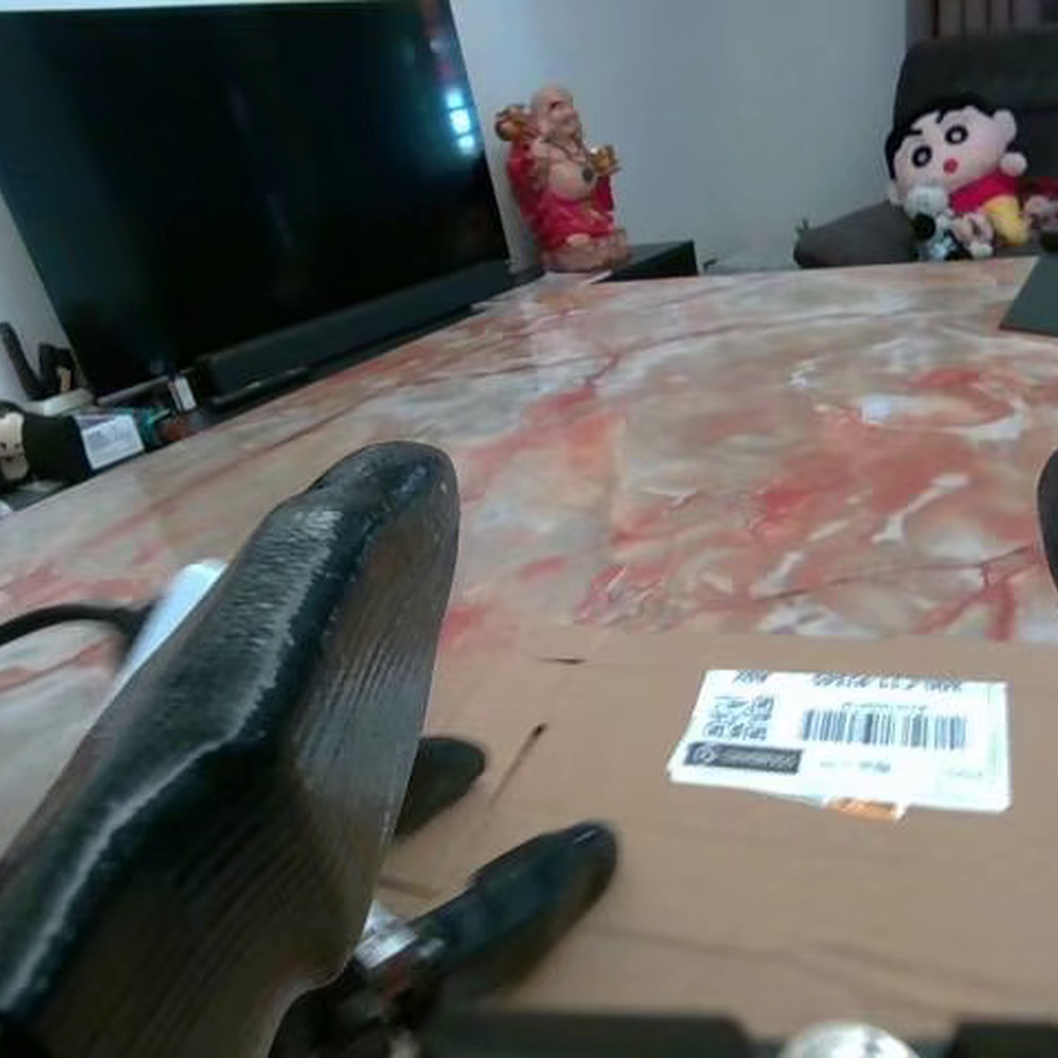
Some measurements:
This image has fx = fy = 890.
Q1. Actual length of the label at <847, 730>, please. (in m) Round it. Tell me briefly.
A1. It's about 0.10 meters long.

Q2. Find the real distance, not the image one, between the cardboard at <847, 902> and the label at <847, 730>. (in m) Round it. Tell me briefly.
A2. approx 0.07 meters

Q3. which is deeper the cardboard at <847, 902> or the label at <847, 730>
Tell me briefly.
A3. The label is the more distant one.

